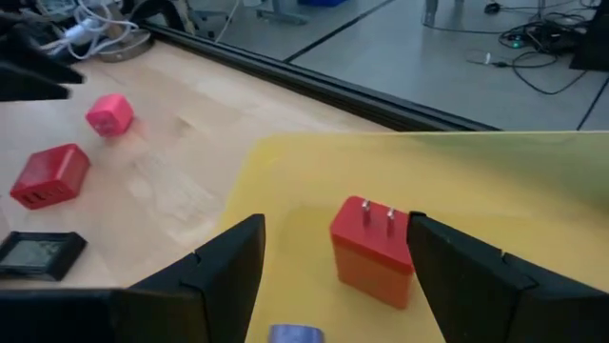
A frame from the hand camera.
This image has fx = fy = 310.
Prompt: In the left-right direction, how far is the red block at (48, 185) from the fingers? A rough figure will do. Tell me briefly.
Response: 24 centimeters left.

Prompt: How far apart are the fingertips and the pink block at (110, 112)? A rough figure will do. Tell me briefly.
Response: The pink block at (110, 112) is 34 centimeters away.

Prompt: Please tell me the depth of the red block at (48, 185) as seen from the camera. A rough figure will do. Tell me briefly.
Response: Roughly 28 centimeters.

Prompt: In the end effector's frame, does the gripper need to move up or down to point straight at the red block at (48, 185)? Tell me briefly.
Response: It's down.

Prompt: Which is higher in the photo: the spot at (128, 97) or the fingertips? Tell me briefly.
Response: The spot at (128, 97) is higher in the photo.

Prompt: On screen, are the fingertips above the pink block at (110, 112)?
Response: No.

